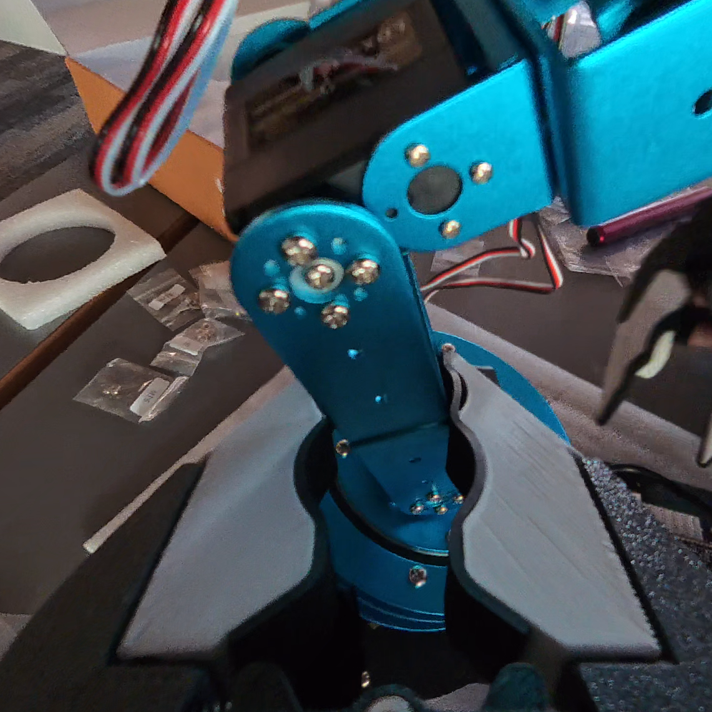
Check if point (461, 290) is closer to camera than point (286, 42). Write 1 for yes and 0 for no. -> 0
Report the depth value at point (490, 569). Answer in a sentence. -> It's 6.8 cm away.
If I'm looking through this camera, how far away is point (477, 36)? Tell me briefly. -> Roughly 6.6 cm from the viewpoint.
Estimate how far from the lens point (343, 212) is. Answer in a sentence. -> It's about 6.8 cm away.
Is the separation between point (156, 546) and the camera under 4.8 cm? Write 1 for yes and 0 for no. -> 0
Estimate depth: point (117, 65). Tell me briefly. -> Somewhere near 52.1 cm.
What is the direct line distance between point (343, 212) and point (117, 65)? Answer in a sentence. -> My estimate is 55.9 cm.
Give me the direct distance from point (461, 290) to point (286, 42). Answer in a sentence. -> It's about 35.2 cm.
